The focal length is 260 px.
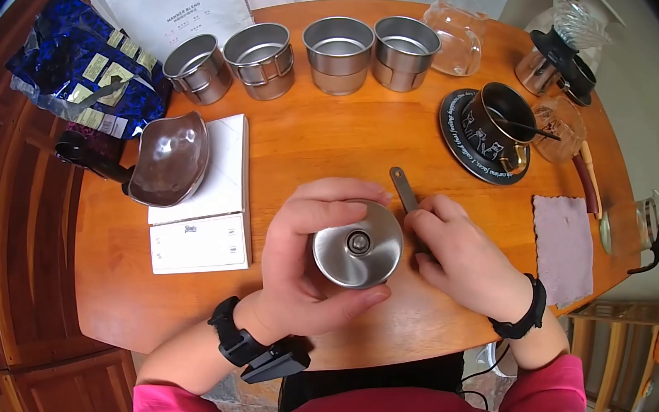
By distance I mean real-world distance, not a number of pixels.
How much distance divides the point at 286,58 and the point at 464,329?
0.379 m

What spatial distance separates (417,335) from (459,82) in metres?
0.357

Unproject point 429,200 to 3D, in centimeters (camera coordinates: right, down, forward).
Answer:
(9.7, -0.6, 23.4)

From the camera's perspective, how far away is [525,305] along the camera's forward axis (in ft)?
0.528

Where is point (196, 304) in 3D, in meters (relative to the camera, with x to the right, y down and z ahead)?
(-0.157, 0.112, 0.255)

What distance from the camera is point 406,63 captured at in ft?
0.904

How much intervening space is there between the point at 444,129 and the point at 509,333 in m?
0.240

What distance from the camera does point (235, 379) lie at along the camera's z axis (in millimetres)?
892

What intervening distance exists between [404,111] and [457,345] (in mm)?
297

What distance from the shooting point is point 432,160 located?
28.8 cm

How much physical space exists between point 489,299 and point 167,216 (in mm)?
345

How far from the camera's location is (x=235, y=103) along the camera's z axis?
33.3 cm

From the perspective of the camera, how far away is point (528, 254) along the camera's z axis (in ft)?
0.842

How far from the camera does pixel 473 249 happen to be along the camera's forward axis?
7.18 inches

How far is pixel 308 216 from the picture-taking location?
0.416 feet

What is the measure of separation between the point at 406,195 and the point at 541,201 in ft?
0.681

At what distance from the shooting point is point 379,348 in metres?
0.258

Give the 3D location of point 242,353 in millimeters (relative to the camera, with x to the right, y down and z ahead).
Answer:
(-73, 122, 179)
